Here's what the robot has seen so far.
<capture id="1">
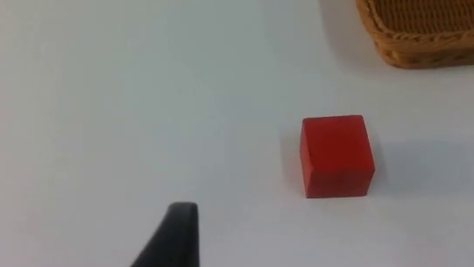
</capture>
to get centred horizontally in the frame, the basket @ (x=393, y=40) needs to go left.
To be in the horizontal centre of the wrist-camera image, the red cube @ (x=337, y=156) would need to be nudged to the left.
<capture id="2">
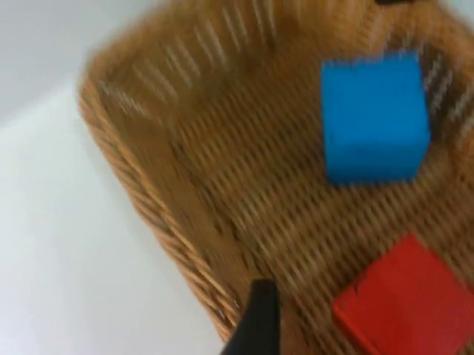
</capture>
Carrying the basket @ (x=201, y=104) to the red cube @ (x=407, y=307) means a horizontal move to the right in the frame.
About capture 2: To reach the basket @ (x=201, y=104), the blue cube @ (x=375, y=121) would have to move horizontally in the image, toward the left.
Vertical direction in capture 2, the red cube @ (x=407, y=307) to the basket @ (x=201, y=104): up.
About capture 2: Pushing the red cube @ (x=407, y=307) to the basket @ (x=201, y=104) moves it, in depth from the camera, farther
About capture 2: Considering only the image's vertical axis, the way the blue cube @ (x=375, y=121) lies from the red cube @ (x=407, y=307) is up.
